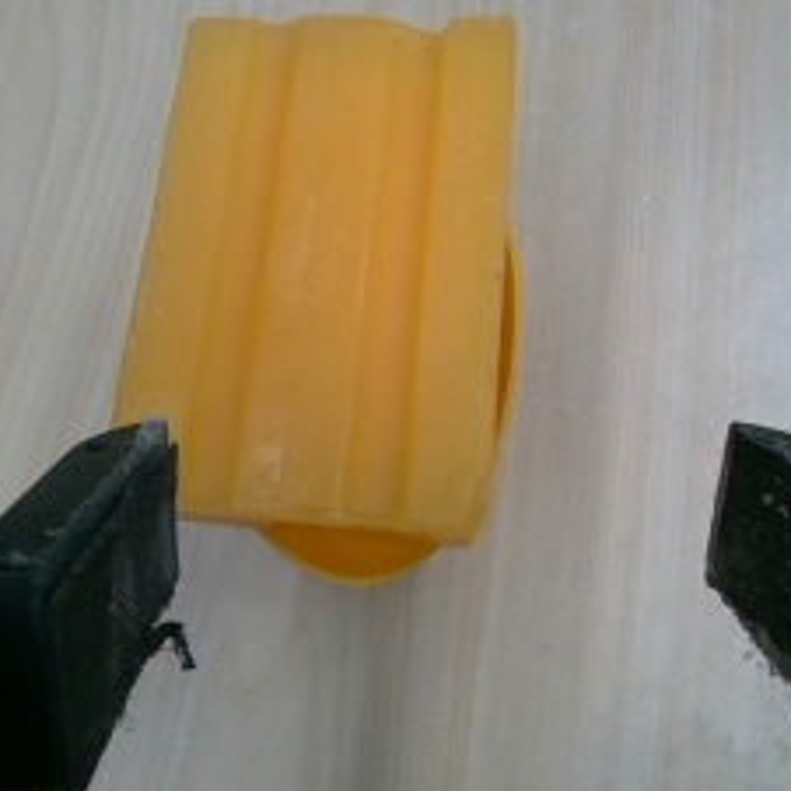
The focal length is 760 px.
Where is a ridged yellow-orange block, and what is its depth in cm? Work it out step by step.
Pixel: (313, 344)
Opposite edges: (145, 262), (502, 281)
Apparent size = sqrt((502 - 145)^2 + (281 - 262)^2) = 358 px
Actual size: about 6.9 cm
Distance = focal length * actual size / apparent size = 760 * 6.9 / 358 = 14.6 cm
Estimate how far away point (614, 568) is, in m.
0.207
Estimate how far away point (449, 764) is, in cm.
19.8
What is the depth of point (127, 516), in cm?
7.9
